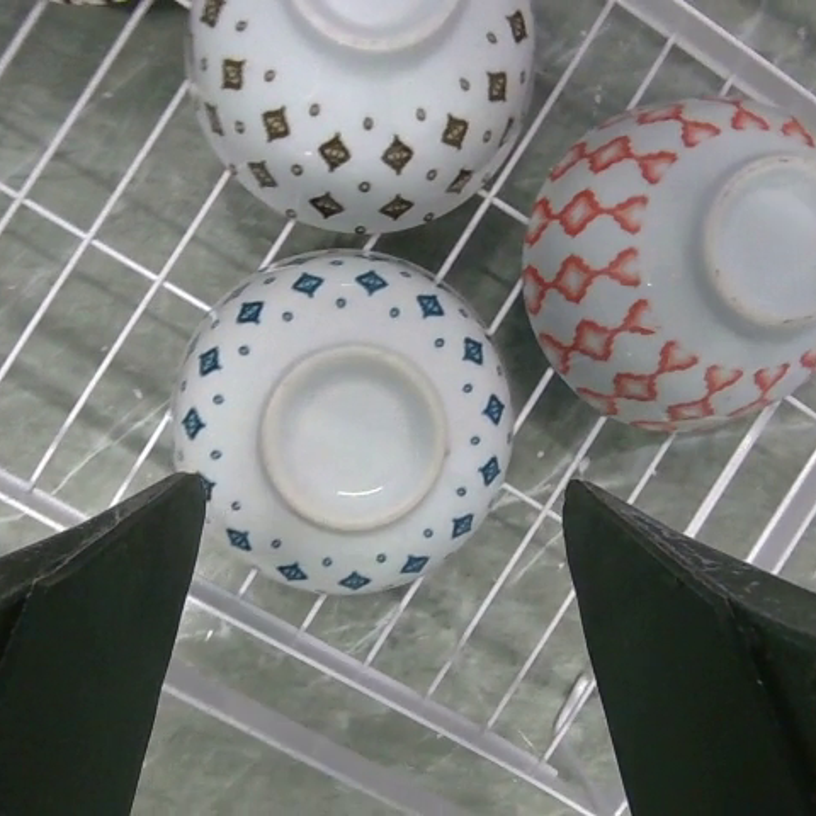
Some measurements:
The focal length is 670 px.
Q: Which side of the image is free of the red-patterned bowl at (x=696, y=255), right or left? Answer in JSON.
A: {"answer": "left"}
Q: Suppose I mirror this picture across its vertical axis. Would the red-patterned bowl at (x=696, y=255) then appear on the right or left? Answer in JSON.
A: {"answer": "left"}
